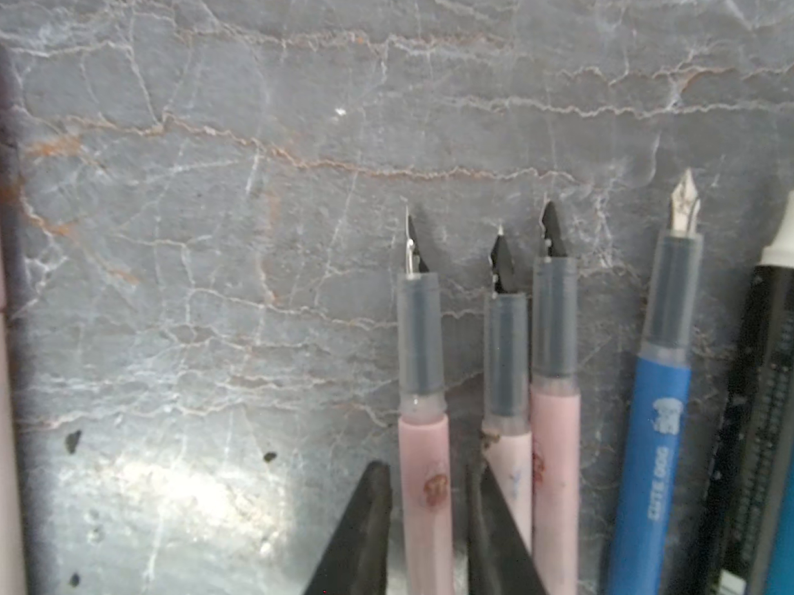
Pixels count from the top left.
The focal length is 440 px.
### To get the tool pointing straight at the pale pink pen at [553, 356], which way do I go and by how much, in centimetres? Round it. Just the number. Use signs: + is right and up.
(3, 2)

### Quick check: fingertips to the pale pink pen at [553, 356], along the approach axis, how far, in centimetres? Round it. Just the number.
2

